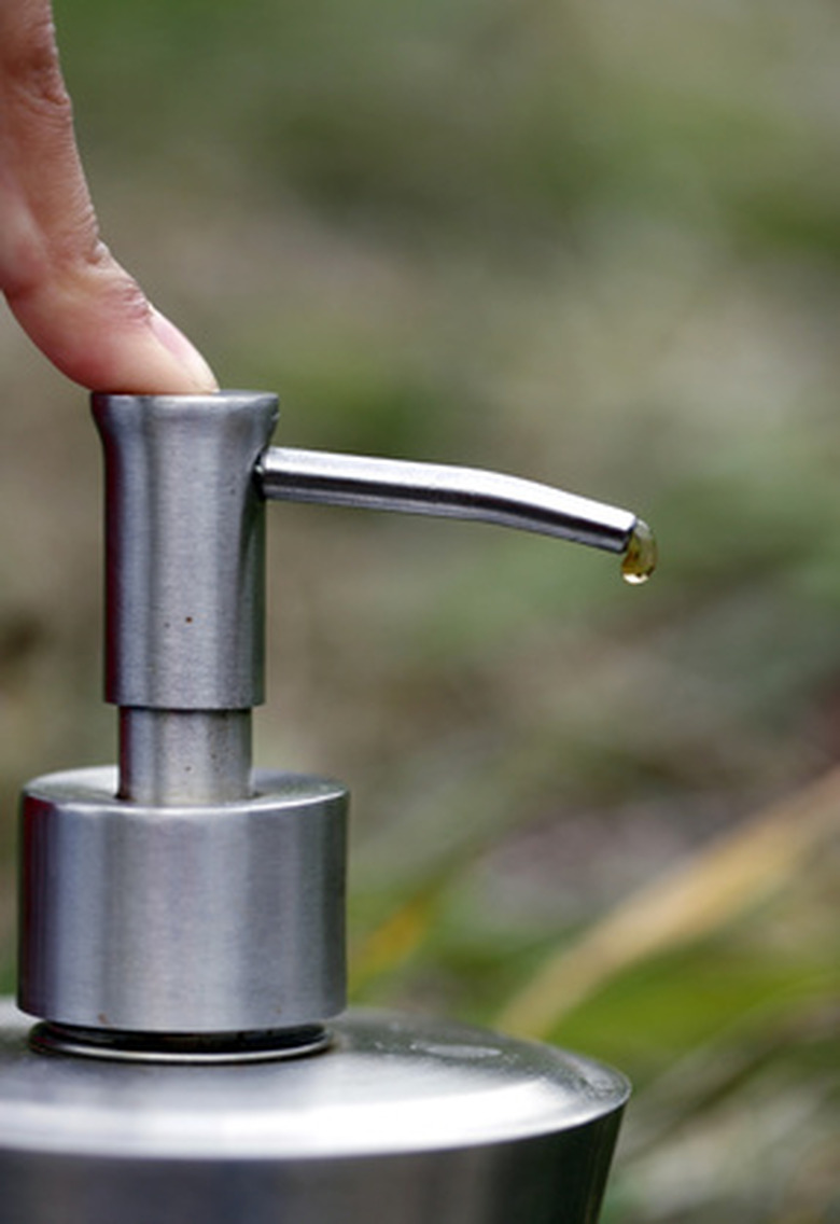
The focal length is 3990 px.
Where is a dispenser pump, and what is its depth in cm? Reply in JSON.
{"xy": [186, 803], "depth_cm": 39.7}
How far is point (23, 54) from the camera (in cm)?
40.2
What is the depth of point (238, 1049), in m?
0.40
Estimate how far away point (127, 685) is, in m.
0.40
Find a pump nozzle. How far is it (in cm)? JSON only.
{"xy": [459, 498], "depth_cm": 39.5}
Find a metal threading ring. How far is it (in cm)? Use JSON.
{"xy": [179, 1043], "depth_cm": 39.3}
